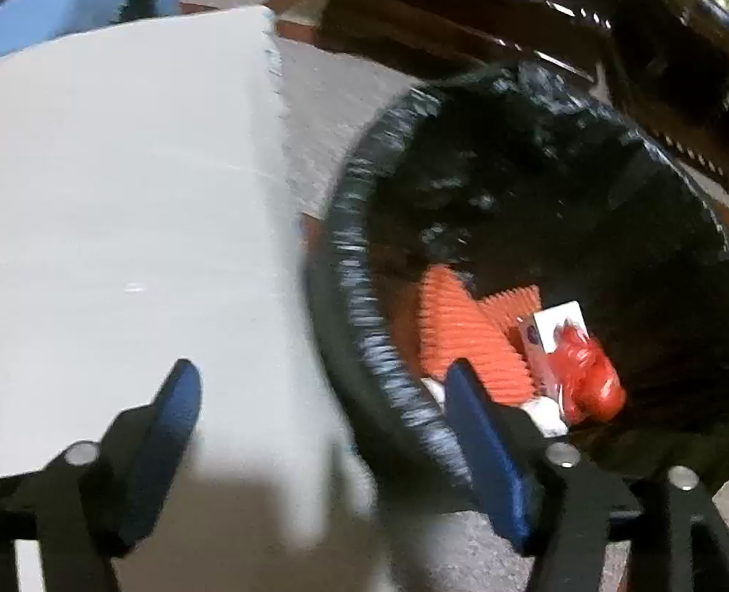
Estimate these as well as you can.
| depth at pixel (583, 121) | 31.5 centimetres |
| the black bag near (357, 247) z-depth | 22.7 centimetres |
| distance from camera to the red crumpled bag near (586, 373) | 32.2 centimetres |
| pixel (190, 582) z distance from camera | 16.3 centimetres |
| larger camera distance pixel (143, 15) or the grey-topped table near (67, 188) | pixel (143, 15) |
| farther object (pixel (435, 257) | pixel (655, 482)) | pixel (435, 257) |
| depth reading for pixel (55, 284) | 22.1 centimetres |
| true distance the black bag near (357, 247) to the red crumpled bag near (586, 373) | 22.2 centimetres |
